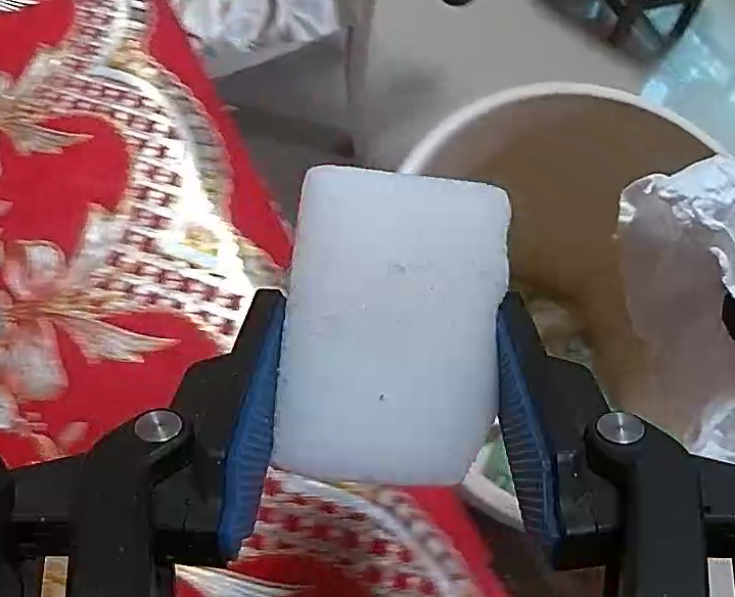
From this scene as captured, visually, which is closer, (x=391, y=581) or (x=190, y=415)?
(x=190, y=415)

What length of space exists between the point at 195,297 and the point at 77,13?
172mm

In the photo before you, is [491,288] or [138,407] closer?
[491,288]

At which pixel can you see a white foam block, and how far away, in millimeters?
(397, 331), 109 millimeters

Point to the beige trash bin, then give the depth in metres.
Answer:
(560, 106), 0.357 metres

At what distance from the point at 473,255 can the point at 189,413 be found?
58mm

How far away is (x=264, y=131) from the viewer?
3.681ft

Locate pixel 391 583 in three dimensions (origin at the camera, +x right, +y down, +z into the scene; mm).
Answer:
(7, 103, 209)

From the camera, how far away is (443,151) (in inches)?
13.17

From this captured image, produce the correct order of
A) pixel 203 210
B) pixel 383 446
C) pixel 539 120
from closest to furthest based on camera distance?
pixel 383 446 < pixel 203 210 < pixel 539 120

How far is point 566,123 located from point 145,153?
0.253 meters

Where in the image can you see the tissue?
[724,239]

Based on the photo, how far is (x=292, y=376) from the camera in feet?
0.351

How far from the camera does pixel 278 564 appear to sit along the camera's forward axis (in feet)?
0.682

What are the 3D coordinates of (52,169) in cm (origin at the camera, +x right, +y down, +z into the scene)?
(-13.9, -5.1, 24.9)

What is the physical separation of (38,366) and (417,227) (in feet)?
0.587

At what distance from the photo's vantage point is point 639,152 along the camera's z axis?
0.376m

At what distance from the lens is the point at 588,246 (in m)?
0.470

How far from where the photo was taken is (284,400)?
107 millimetres

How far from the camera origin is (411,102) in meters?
1.193
